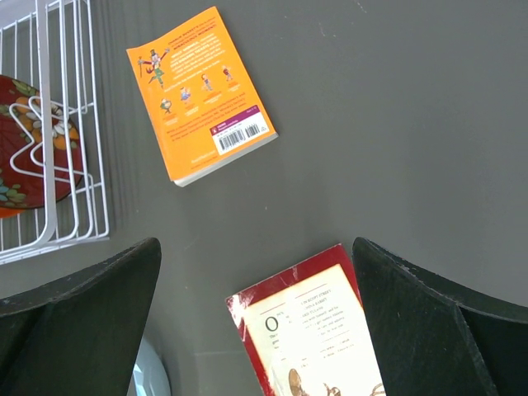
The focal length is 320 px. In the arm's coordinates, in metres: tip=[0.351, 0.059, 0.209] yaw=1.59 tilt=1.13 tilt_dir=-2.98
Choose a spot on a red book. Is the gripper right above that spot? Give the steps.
Red book: at (299, 319)
Spot straight below the gripper: (308, 263)
Gap right in the image ≈ -0.009 m
Gap up in the image ≈ -0.053 m
Image right, in the arm's axes = (cos(yaw), sin(yaw)) = (cos(1.59), sin(1.59)) = (-0.019, 1.000)
Image up, in the arm's axes = (-sin(yaw), cos(yaw)) = (-1.000, -0.019)
Move = gap right × image right + gap up × image up = -0.009 × (-0.019, 1.000) + (-0.053) × (-1.000, -0.019) = (0.053, -0.008) m
Goal = tip + move = (0.351, 0.059) + (0.053, -0.008) = (0.404, 0.051) m
Distance to move = √(0.053² + (-0.008)²) = 0.054 m
Lined up (within 0.02 m)? 0.054 ≥ 0.02, so no
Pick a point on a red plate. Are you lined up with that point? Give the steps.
Red plate: at (21, 190)
Spot straight below the gripper: (308, 263)
Gap right in the image ≈ -0.302 m
Gap up in the image ≈ 0.076 m
Image right, in the arm's axes = (cos(yaw), sin(yaw)) = (cos(1.59), sin(1.59)) = (-0.019, 1.000)
Image up, in the arm's axes = (-sin(yaw), cos(yaw)) = (-1.000, -0.019)
Move = gap right × image right + gap up × image up = -0.302 × (-0.019, 1.000) + 0.076 × (-1.000, -0.019) = (-0.070, -0.303) m
Goal = tip + move = (0.351, 0.059) + (-0.070, -0.303) = (0.281, -0.244) m
Distance to move = √((-0.070)² + (-0.303)²) = 0.311 m
Lined up (within 0.02 m)? 0.311 ≥ 0.02, so no
